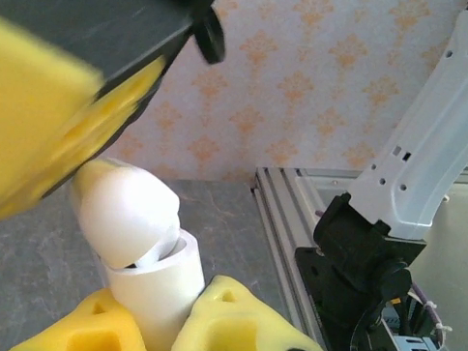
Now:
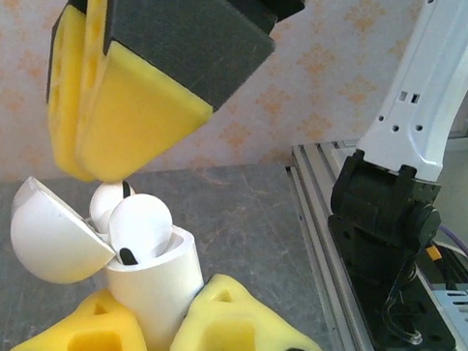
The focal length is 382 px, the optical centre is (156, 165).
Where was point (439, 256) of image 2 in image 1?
[398, 301]
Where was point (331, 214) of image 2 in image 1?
[298, 246]
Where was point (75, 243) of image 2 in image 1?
moved
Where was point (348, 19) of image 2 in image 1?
[333, 53]
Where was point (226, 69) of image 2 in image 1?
moved
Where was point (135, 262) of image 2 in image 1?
moved
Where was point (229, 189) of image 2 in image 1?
[195, 206]
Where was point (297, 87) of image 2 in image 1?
[272, 110]
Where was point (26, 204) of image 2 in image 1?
moved
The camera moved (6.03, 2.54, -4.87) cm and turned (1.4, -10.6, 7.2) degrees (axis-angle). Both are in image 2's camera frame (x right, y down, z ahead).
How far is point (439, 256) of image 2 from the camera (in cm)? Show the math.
In image 1: (398, 301)
Lens distortion: small
Without the rotation = (398, 301) rotated by (-1.4, 10.6, -7.2) degrees = (534, 293)
Parallax in x = 534 - 439 = 95 px
Pixels from centre = 534 - 156 = 378 px
Depth = (focal length × move right - pixels from centre × move ahead) / parallax = (382 × 6.03 - 378 × (-4.87)) / 95 = (2303.46 - (-1840.86)) / 95 = 4144.32 / 95 = 43.6 cm
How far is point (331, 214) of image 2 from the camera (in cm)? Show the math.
In image 1: (298, 246)
Lens distortion: small
Without the rotation = (298, 246) rotated by (-1.4, 10.6, -7.2) degrees = (397, 239)
Parallax in x = 397 - 331 = 66 px
Pixels from centre = 397 - 156 = 241 px
Depth = (focal length × move right - pixels from centre × move ahead) / parallax = (382 × 6.03 - 241 × (-4.87)) / 66 = (2303.46 - (-1173.67)) / 66 = 3477.13 / 66 = 52.7 cm
